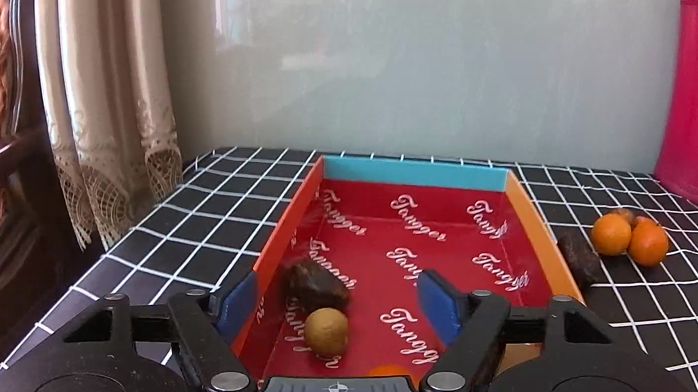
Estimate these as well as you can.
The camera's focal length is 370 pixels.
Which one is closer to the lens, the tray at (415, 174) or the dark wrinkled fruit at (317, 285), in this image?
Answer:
dark wrinkled fruit
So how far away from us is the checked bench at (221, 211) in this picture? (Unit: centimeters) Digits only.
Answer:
35.1
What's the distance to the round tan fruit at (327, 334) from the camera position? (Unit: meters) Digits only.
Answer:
0.180
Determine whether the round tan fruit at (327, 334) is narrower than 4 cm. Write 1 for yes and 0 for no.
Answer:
1
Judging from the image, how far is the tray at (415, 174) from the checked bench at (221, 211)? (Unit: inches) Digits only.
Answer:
7.5
